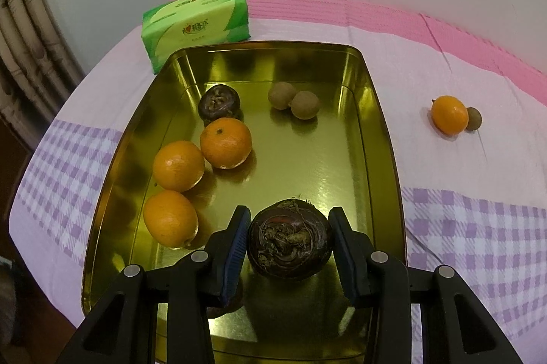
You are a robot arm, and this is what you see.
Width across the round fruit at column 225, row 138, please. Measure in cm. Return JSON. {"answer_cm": 3.7}
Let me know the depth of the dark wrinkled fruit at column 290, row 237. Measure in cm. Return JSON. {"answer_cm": 9.2}
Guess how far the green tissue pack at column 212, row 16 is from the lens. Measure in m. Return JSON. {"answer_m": 0.229}
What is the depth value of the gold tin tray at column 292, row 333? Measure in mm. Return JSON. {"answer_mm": 111}
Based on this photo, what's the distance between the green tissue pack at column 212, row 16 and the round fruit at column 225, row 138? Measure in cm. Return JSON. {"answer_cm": 17.2}
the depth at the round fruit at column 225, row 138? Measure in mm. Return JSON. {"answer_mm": 157}
